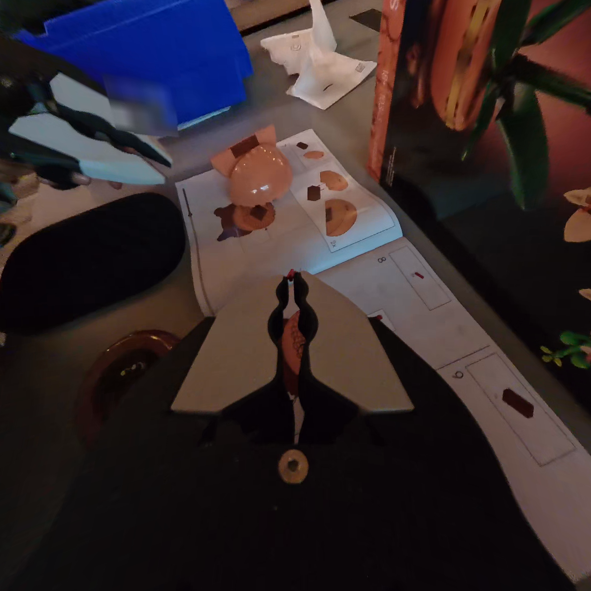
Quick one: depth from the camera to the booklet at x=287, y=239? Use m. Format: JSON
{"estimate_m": 0.215}

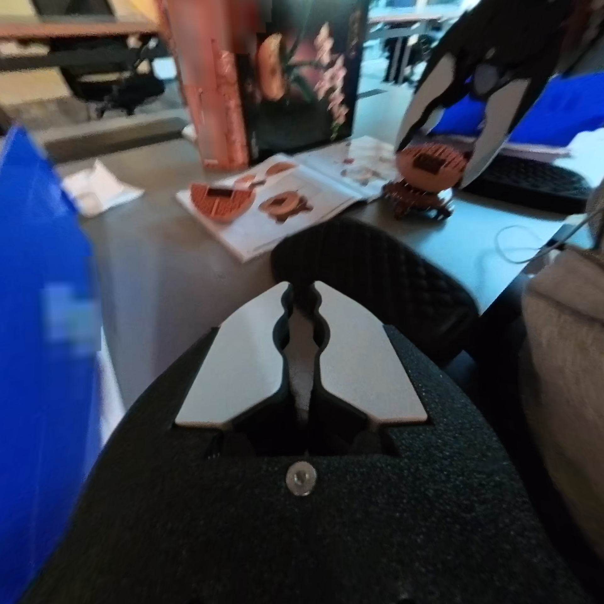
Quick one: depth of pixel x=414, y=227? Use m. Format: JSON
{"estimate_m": 0.304}

